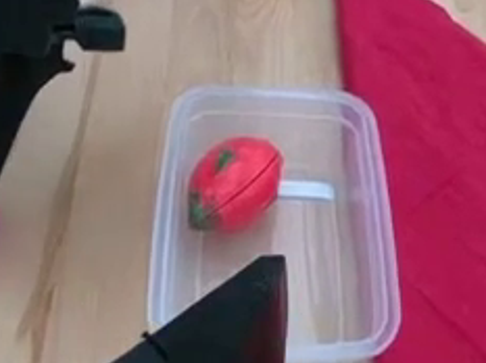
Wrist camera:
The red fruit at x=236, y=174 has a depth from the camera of 14.7 inches.
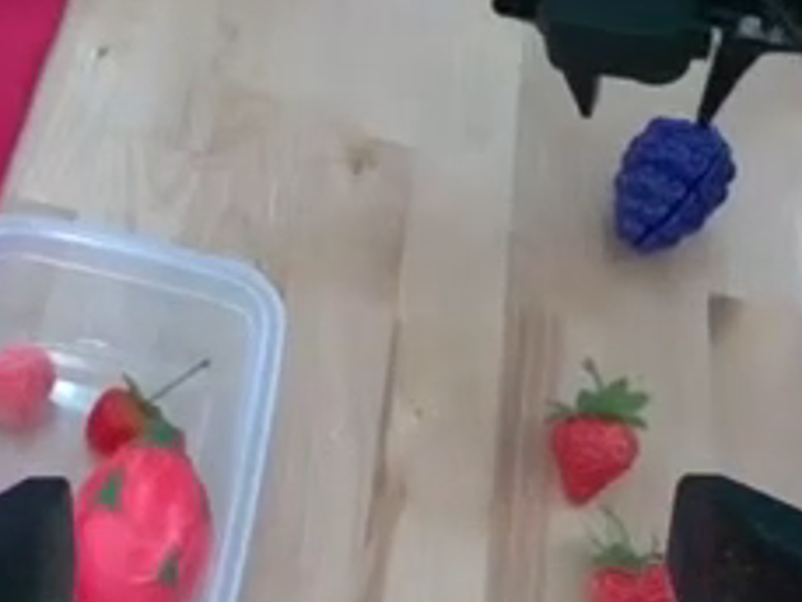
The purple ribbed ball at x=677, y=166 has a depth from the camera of 19.5 inches.
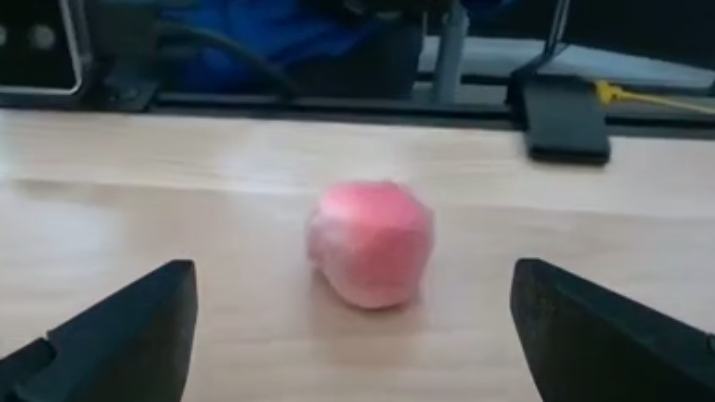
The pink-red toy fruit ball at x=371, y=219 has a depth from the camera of 5.3 inches.
